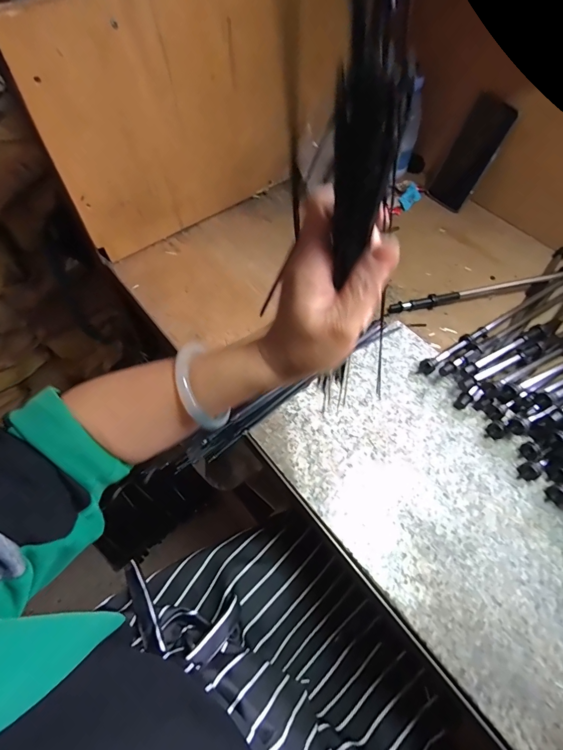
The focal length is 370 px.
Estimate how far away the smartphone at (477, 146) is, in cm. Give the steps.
Edges: (501, 99), (438, 204)
Actual span across the line of sight ~ 19.9 cm
Apparent span = sqrt((501 - 438)**2 + (204 - 99)**2) = 122 px
Depth = focal length * actual span / apparent span = 370 * 19.9 / 122 = 60.4 cm
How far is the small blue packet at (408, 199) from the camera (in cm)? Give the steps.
Edges: (418, 188), (399, 207)
Actual span across the line of sight ~ 4.7 cm
Apparent span = sqrt((418 - 399)**2 + (207 - 188)**2) = 27 px
Depth = focal length * actual span / apparent span = 370 * 4.7 / 27 = 64.4 cm
